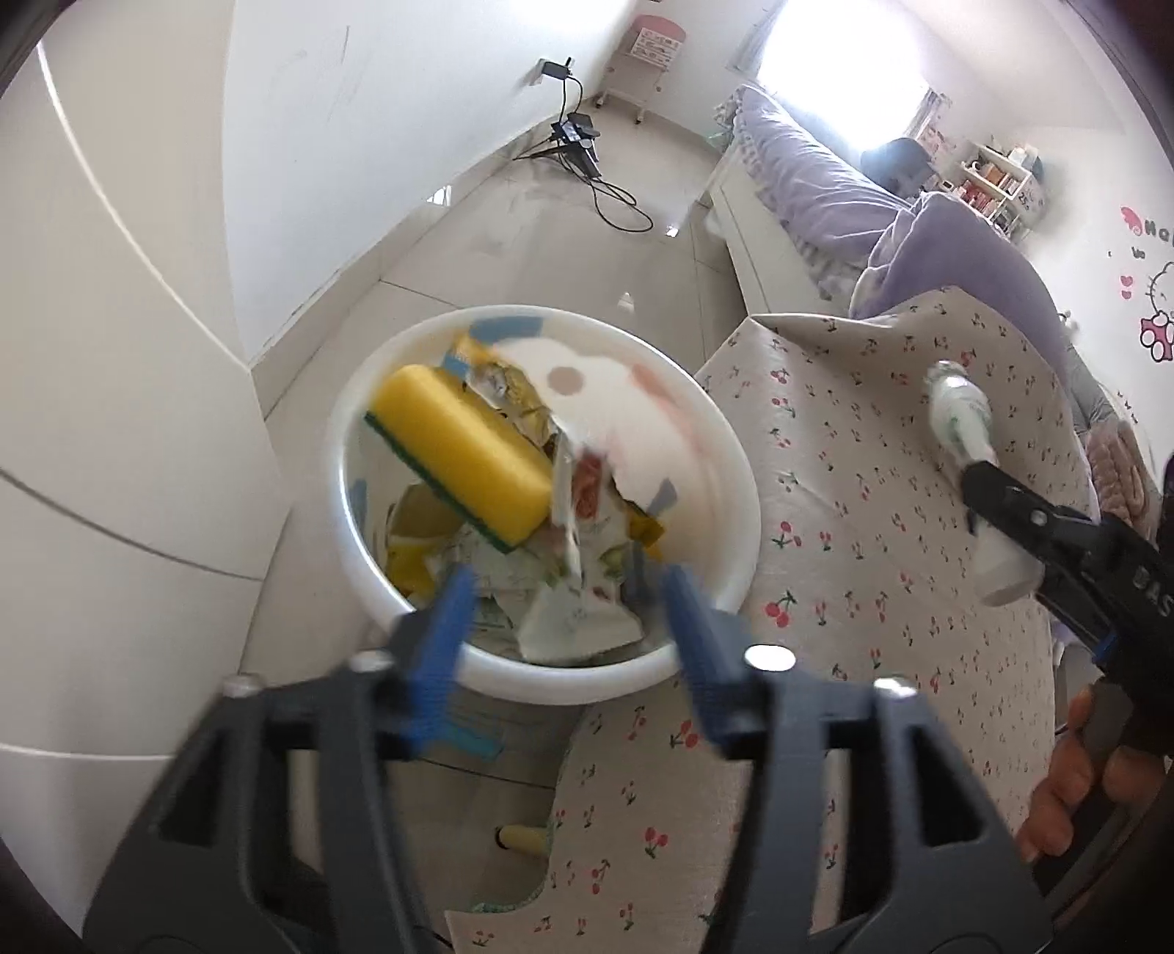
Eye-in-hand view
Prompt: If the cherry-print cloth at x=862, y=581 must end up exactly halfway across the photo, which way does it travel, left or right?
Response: left

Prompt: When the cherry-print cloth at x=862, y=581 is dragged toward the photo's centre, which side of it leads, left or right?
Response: left

